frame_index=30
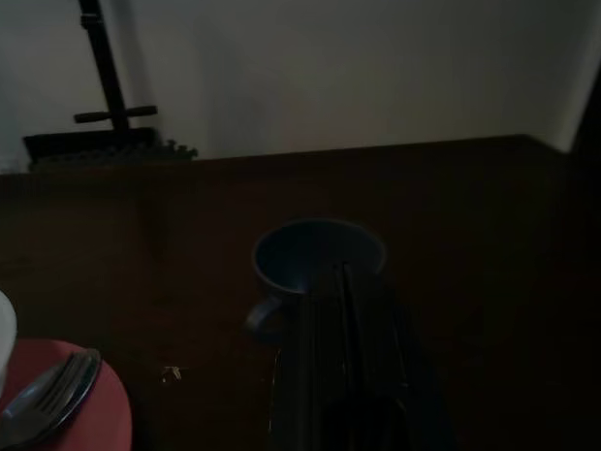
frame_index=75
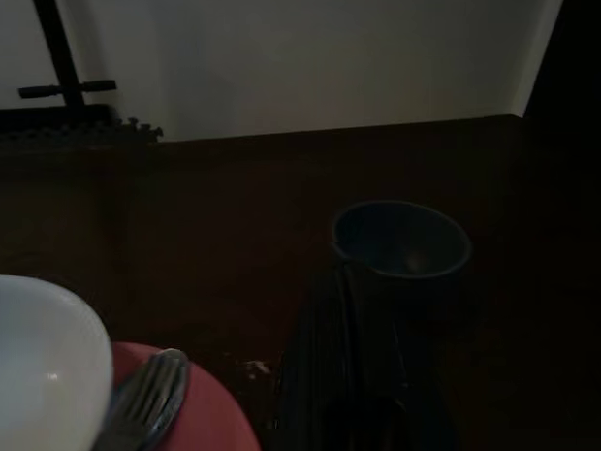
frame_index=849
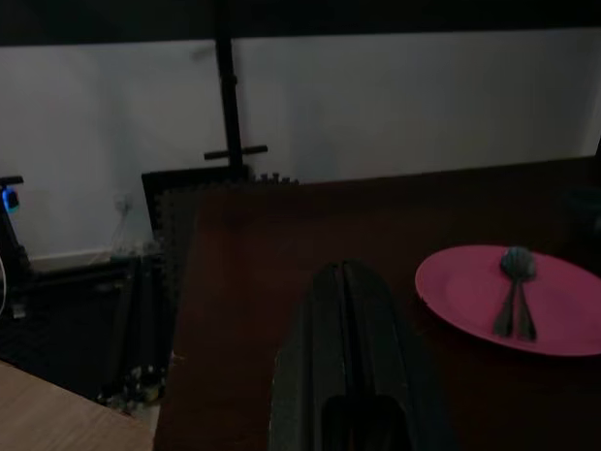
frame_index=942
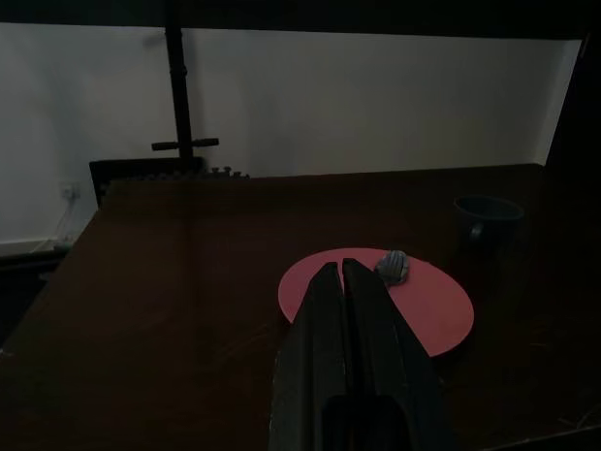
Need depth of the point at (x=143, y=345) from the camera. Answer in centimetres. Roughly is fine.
36 cm
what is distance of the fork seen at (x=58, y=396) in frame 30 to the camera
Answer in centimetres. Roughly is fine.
23 cm
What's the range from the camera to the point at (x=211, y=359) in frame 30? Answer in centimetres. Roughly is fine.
26 cm
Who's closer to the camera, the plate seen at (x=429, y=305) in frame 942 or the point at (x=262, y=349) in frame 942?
the point at (x=262, y=349) in frame 942
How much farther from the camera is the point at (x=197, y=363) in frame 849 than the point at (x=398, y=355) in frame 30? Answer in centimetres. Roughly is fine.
28 cm
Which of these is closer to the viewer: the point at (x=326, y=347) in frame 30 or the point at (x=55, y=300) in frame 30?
the point at (x=326, y=347) in frame 30
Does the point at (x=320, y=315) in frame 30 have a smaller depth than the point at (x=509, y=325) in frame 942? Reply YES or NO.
YES
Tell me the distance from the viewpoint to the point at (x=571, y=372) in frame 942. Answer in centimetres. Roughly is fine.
34 cm
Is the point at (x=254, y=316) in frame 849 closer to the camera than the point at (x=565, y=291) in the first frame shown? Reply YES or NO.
NO
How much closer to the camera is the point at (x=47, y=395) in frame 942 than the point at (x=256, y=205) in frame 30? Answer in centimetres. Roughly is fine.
14 cm
